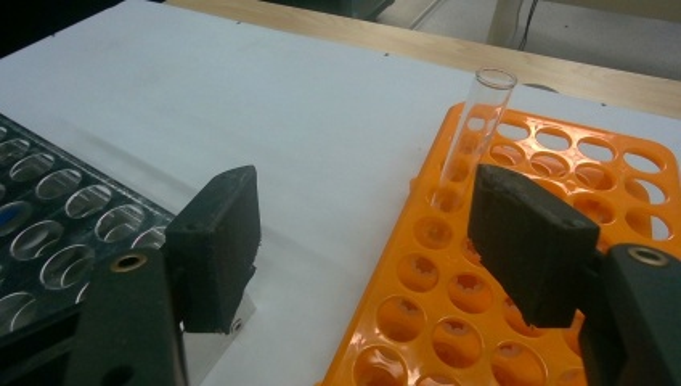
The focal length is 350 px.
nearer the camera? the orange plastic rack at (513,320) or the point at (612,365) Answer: point at (612,365)
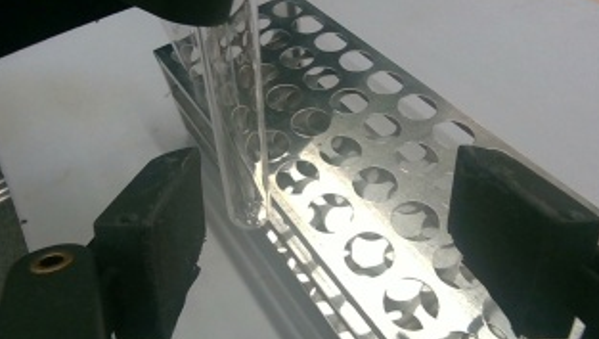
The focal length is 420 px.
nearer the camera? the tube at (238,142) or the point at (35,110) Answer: tube at (238,142)
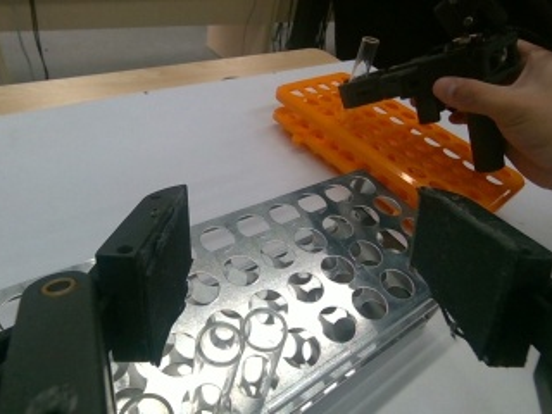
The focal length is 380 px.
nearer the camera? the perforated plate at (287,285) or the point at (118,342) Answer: point at (118,342)
